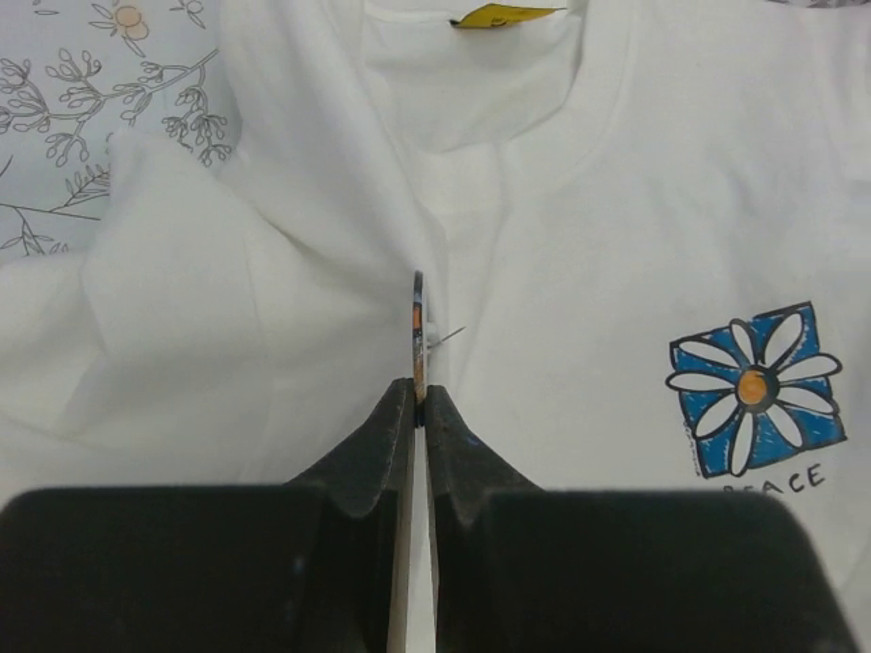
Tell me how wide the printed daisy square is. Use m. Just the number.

0.080

